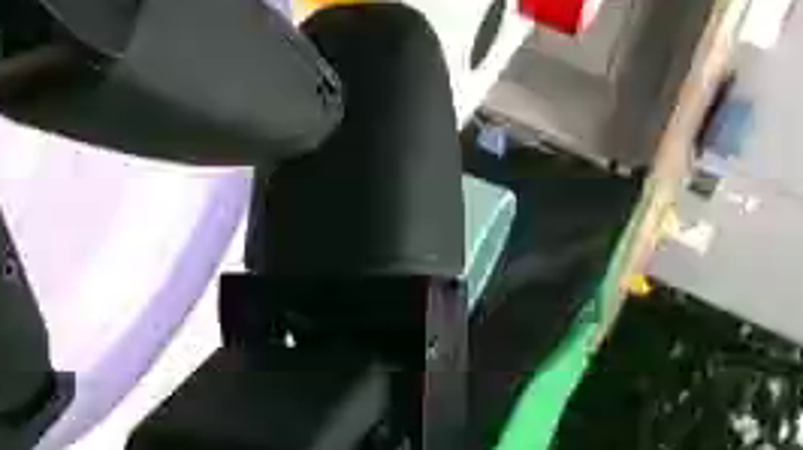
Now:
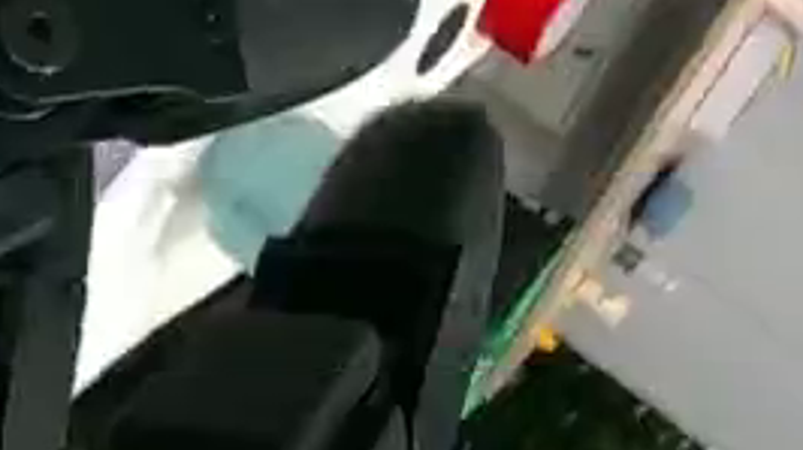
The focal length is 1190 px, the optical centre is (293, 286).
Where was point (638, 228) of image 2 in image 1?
[707, 153]
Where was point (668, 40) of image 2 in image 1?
out of view
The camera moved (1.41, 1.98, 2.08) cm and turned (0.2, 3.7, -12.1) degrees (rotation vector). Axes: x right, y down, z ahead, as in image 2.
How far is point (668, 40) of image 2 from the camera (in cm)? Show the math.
Match in image 1: out of view, so can't triangulate
Depth ≈ 205.9 cm
